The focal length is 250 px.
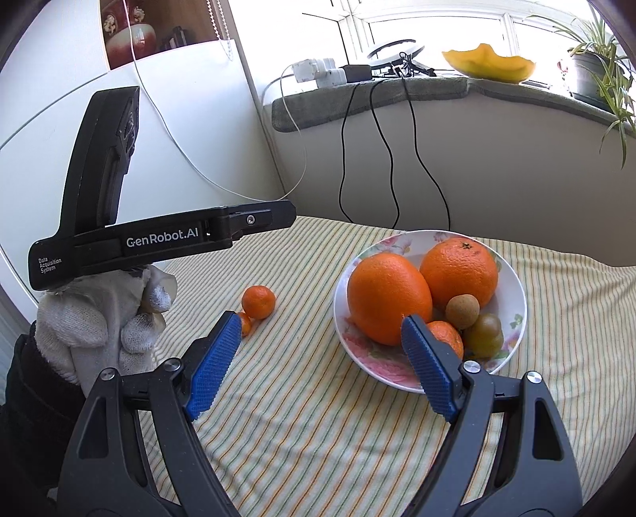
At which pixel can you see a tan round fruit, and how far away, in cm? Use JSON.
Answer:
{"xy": [461, 312], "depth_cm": 14.4}

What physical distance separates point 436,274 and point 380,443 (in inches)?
5.44

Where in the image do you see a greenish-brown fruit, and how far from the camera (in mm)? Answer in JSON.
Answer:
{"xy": [483, 336], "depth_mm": 134}

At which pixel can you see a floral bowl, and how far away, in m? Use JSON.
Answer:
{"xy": [513, 286], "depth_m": 0.169}

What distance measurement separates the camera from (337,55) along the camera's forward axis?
0.813 metres

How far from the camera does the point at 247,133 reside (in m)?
0.503

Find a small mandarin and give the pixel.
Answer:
(447, 336)

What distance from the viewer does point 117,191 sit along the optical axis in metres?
0.104

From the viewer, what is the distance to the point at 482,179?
13.64 inches

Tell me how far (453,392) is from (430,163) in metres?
0.410

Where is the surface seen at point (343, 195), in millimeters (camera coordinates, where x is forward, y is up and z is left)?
(515, 120, -51)

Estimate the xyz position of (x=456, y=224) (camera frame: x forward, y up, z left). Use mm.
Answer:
(440, 54, -277)

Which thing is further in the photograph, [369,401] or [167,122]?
[167,122]

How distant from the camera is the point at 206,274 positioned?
34.6 cm

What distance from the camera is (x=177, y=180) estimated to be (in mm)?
393

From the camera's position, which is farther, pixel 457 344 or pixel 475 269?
pixel 475 269

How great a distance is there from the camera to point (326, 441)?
14.2 cm

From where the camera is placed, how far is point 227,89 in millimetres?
425

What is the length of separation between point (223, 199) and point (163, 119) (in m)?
0.219

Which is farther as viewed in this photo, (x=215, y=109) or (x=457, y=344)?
(x=215, y=109)

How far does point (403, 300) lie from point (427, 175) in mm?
328
